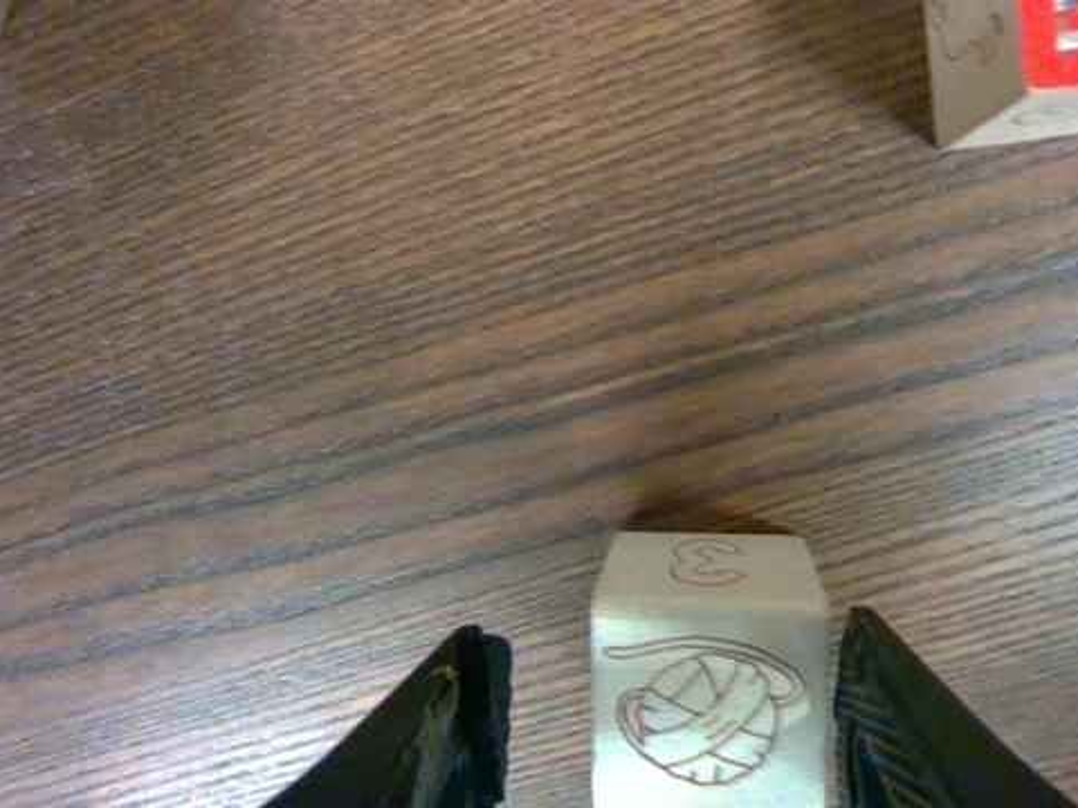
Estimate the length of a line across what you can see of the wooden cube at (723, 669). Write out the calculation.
True span ~ 2.7 cm
Edge pixels: (594, 669), (827, 669)
Span in the image = 827 - 594 = 233 px
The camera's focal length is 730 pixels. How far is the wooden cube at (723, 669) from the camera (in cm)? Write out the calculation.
Depth = focal length * true span / span in the image = 730 * 2.7 / 233 = 8.5 cm
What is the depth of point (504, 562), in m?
0.123
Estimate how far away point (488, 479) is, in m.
0.122
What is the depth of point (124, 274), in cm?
12.5
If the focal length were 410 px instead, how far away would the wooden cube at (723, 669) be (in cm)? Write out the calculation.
Depth = focal length * true span / span in the image = 410 * 2.7 / 233 = 4.8 cm
